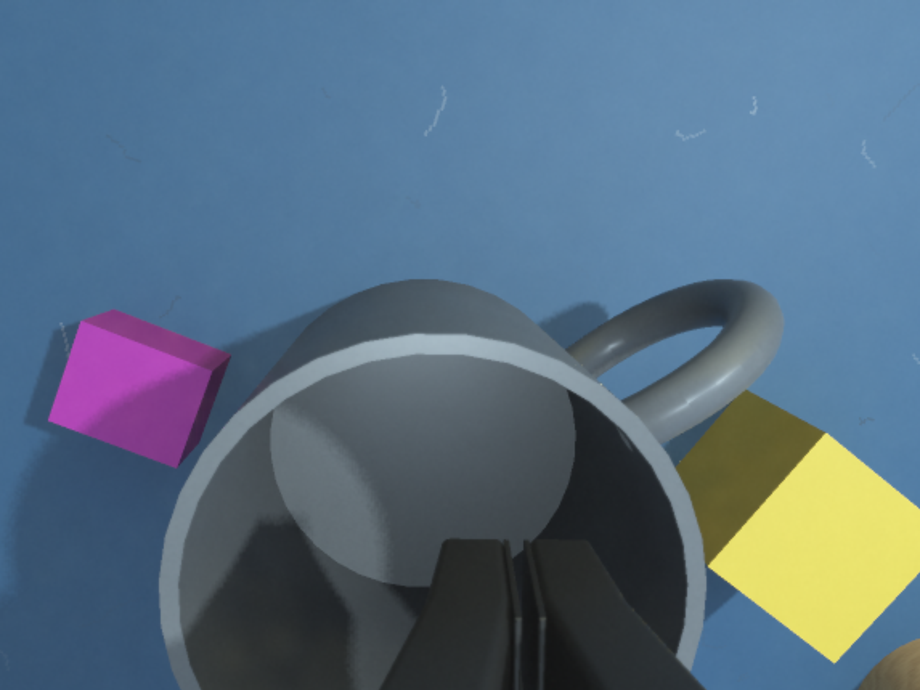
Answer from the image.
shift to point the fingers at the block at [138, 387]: Left: 8.3 cm; up: 1.8 cm
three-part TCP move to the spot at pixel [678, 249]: Right: 4.8 cm; up: 4.8 cm; forward: 10.3 cm
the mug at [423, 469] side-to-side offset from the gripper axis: Left: 1.7 cm
